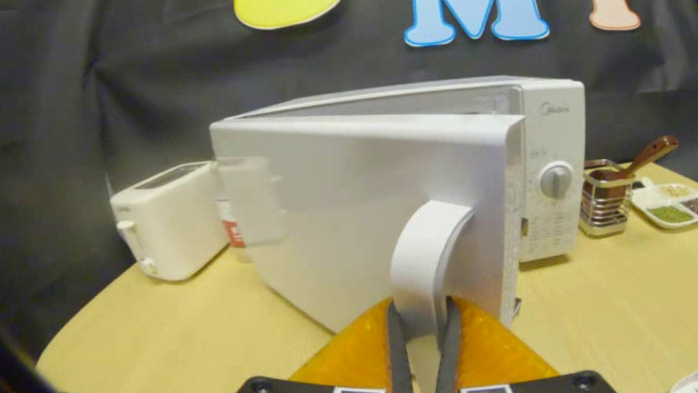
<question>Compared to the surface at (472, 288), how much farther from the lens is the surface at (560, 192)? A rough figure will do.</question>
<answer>171 mm</answer>
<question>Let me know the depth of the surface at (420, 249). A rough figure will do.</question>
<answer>118 mm</answer>
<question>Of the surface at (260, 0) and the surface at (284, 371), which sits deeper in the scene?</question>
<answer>The surface at (260, 0)</answer>
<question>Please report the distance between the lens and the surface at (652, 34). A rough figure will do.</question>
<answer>463 mm</answer>
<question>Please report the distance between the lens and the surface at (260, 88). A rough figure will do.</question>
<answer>705 mm</answer>
